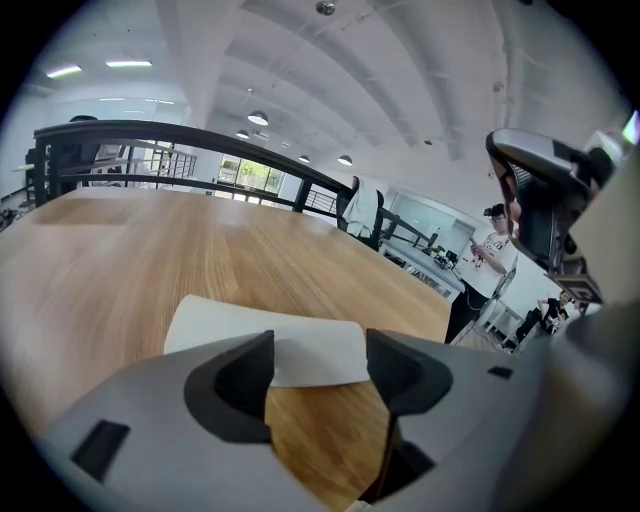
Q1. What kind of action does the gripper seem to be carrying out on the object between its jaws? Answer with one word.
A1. Grasping

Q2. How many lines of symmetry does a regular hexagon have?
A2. Six lines of symmetry

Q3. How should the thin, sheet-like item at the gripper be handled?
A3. Gently, without creasing it

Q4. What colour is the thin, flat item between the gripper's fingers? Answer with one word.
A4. White

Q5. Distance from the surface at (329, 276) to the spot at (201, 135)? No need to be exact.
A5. 31 in.

